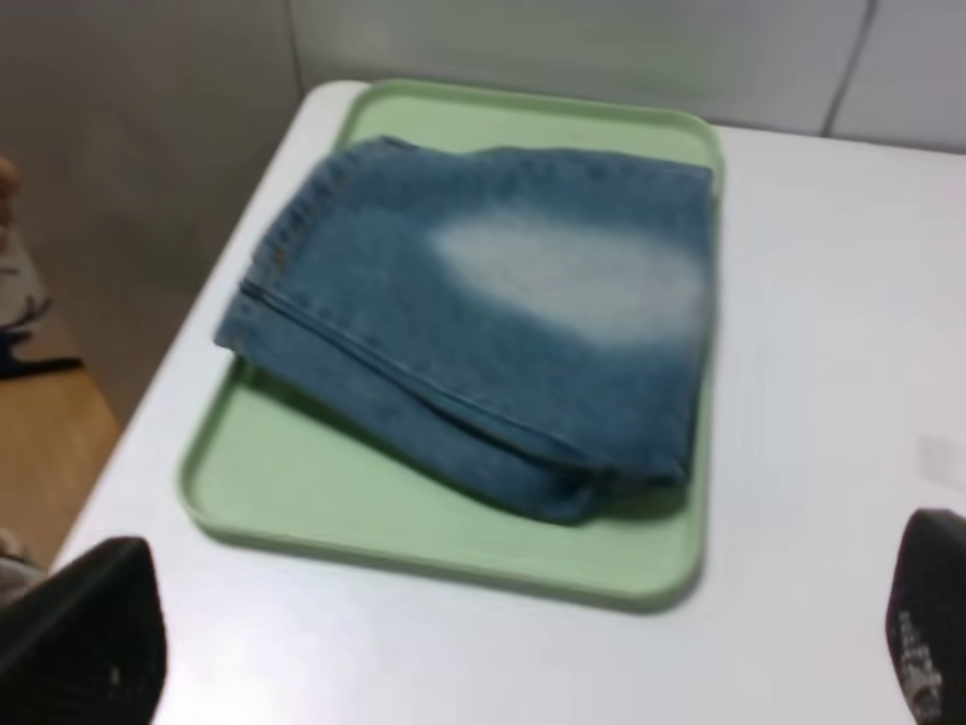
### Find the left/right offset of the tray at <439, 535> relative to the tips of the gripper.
Just about 0.025 m to the left.

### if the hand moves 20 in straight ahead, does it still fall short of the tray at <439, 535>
no

